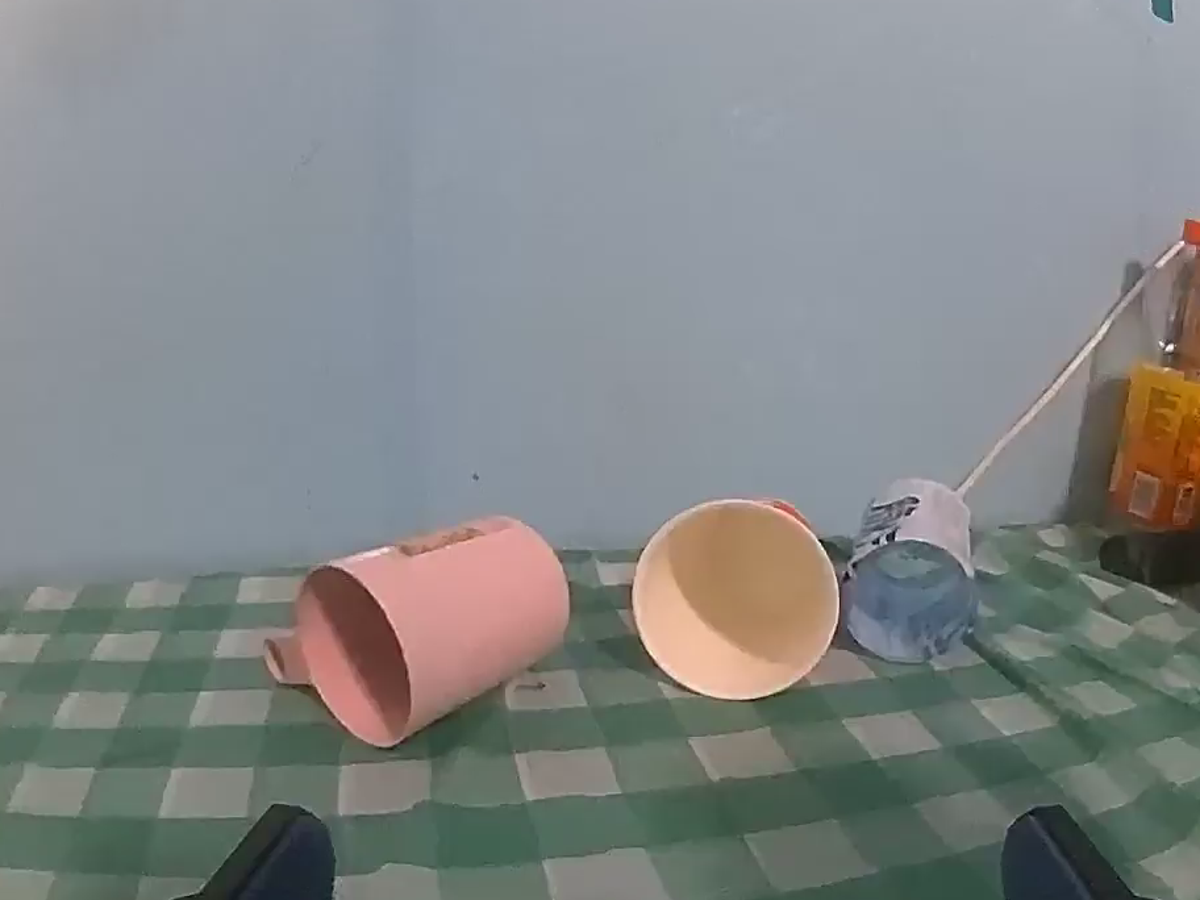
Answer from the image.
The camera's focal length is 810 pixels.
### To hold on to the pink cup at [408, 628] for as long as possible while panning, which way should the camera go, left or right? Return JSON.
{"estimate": "left"}

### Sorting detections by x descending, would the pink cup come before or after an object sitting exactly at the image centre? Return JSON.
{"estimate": "after"}

